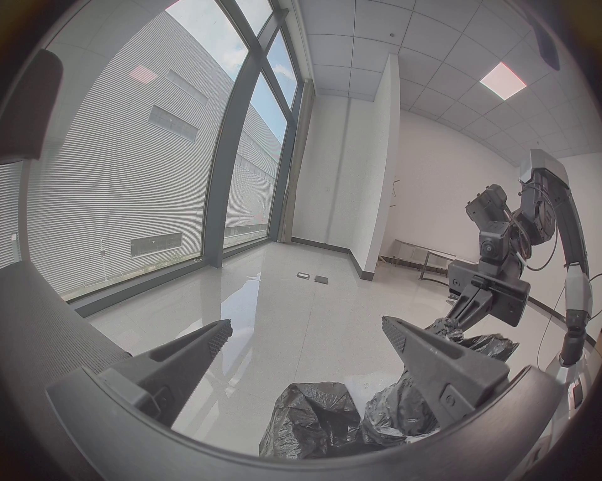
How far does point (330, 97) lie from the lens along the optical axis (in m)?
2.410

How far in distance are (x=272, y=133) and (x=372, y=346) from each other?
249.3 cm

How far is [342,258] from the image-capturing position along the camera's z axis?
2384 millimetres

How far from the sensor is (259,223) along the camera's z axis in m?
2.244

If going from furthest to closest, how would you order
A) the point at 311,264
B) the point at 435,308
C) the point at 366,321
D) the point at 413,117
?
1. the point at 413,117
2. the point at 311,264
3. the point at 435,308
4. the point at 366,321

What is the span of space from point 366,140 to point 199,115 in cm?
257.1

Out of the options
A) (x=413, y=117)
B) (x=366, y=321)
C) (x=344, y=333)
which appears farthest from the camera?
(x=413, y=117)

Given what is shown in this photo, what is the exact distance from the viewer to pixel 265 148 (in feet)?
6.184

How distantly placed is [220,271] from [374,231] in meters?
1.458

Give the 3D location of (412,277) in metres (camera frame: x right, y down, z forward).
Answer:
(1.564, 0.512, 1.953)

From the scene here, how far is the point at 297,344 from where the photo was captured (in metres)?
0.638

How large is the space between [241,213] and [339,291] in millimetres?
1284

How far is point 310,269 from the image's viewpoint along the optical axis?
165.2 centimetres

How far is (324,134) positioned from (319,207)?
1335 mm

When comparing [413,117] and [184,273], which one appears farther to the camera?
[413,117]

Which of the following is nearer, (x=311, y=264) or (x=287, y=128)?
(x=311, y=264)

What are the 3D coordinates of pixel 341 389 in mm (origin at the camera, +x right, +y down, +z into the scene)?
(84, 301, 253)

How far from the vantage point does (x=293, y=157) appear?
2419mm

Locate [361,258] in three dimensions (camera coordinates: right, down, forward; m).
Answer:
(0.711, 0.201, 1.807)

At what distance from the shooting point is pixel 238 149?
1361 millimetres

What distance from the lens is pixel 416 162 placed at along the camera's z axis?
230.1 centimetres

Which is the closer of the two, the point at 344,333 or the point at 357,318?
the point at 344,333

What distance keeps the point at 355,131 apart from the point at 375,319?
2.905 meters
